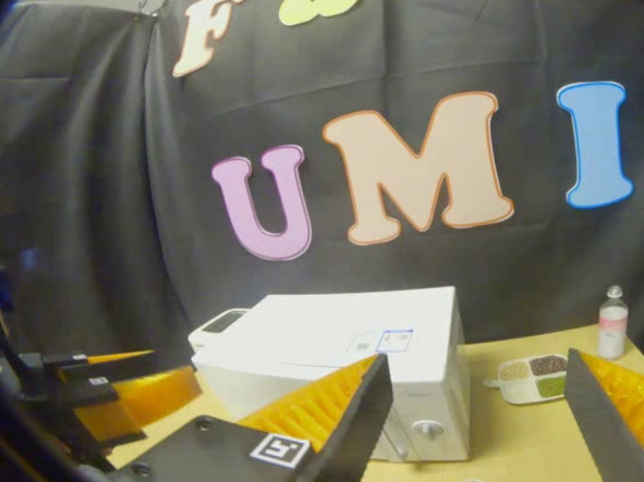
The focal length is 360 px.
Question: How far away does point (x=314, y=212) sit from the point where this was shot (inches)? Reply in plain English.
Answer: Point (x=314, y=212) lies at roughly 32.0 inches from the camera.

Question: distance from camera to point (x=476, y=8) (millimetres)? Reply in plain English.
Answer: Measured from the camera, point (x=476, y=8) is 546 millimetres away.

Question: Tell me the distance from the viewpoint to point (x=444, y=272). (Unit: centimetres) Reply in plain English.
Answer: The depth of point (x=444, y=272) is 74.2 centimetres.

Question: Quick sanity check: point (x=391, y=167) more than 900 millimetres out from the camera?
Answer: No.

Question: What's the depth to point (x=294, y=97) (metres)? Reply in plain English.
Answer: Looking through the camera, point (x=294, y=97) is about 0.752 metres away.

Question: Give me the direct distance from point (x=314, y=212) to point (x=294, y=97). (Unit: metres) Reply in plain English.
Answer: distance from point (x=314, y=212) to point (x=294, y=97) is roughly 0.304 metres

